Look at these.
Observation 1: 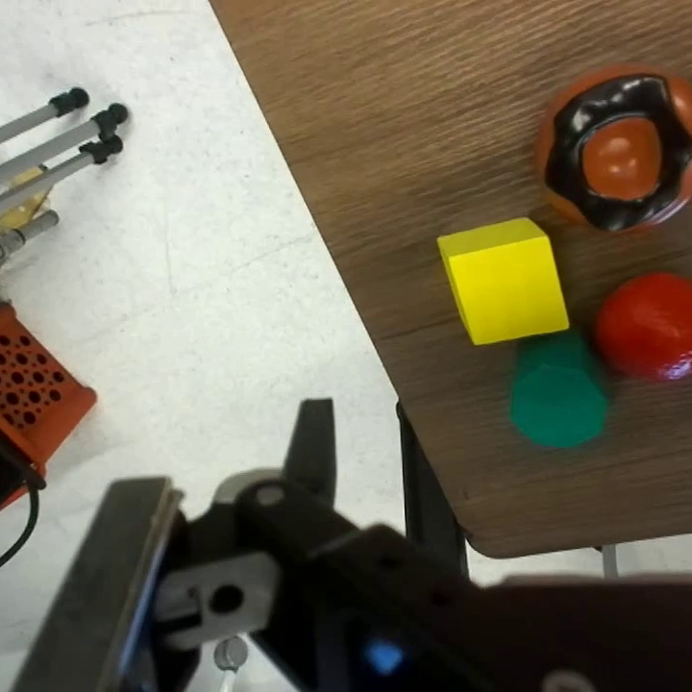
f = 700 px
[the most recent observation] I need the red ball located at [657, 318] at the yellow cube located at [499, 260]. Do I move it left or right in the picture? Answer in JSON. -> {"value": "left"}
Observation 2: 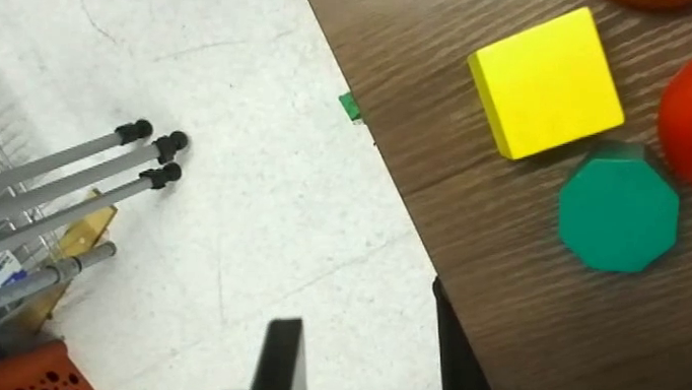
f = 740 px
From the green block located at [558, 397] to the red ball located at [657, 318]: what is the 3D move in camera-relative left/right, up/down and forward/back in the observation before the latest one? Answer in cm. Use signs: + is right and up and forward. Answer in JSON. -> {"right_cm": 3.2, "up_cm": 3.0, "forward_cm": -1.8}
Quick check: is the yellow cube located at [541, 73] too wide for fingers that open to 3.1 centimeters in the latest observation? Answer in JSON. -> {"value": true}
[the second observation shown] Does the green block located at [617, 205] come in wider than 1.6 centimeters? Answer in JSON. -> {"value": true}
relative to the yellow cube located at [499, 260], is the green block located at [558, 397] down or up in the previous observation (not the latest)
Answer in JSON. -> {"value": "down"}
